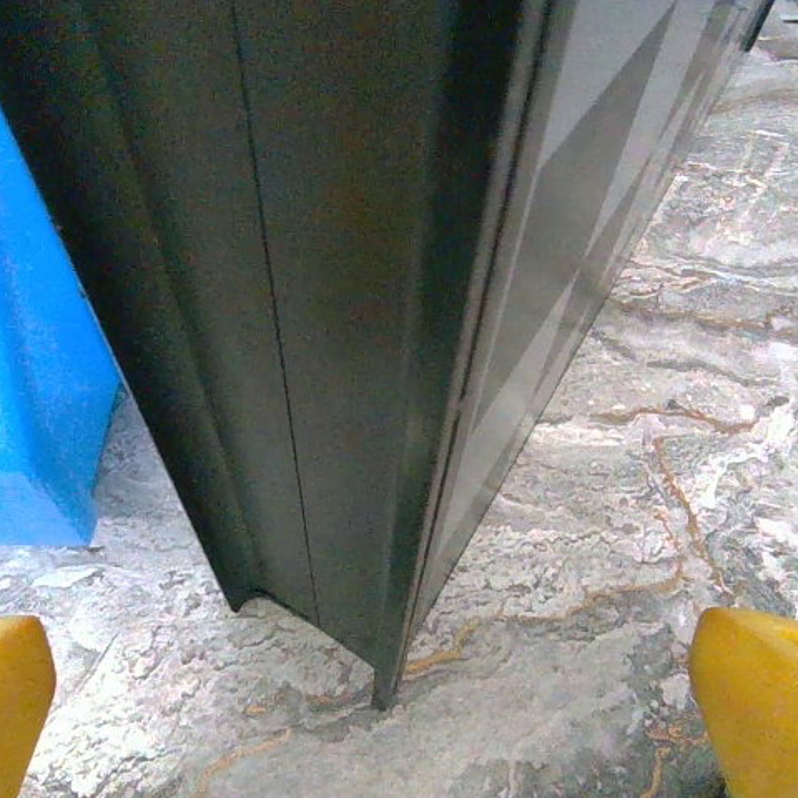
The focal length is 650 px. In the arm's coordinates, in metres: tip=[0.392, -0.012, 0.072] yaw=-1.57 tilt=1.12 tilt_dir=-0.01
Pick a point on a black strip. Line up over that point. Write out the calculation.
Black strip: pixel (333, 300)
Where the gripper would land: (370, 732)
Offset right in the picture ≈ -0.004 m
Offset up in the picture ≈ 0.013 m
Picture right, in the arm's axes = (cos(yaw), sin(yaw)) = (cos(-1.57), sin(-1.57)) = (0.001, -1.000)
Picture up, in the arm's axes = (-sin(yaw), cos(yaw)) = (1.000, 0.001)
Move = offset right × picture right + offset up × picture up = -0.004 × (0.001, -1.000) + 0.013 × (1.000, 0.001) = (0.013, 0.004) m
New position = tip + move = (0.392, -0.012) + (0.013, 0.004) = (0.405, -0.008) m
Distance to move = √(0.013² + 0.004²) = 0.014 m
Lined up before moving (within 0.02 m)? 0.014 < 0.02, so yes
